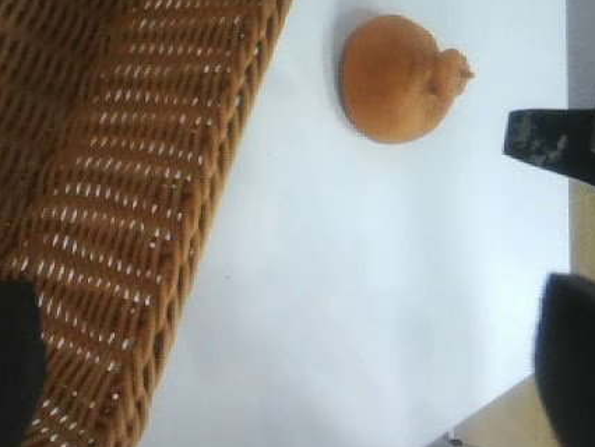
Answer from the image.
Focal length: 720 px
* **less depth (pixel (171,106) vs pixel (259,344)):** Pixel (171,106).
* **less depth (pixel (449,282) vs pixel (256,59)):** Pixel (256,59).
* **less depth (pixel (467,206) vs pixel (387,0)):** Pixel (387,0).
